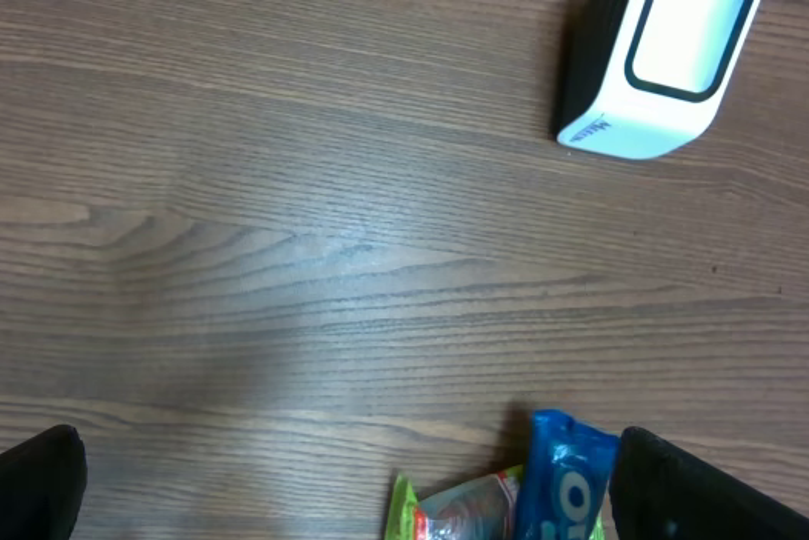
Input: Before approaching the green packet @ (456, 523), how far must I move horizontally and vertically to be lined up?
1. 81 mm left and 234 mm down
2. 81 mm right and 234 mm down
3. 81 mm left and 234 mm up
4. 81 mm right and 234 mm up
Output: 2
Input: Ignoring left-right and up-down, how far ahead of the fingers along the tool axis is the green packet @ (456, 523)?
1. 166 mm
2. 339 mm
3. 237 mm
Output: 1
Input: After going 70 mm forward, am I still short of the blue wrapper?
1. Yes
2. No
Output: 1
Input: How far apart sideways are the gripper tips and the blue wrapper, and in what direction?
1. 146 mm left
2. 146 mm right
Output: 2
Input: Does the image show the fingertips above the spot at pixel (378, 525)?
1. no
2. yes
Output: 2
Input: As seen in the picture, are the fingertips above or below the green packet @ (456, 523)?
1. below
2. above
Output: 2
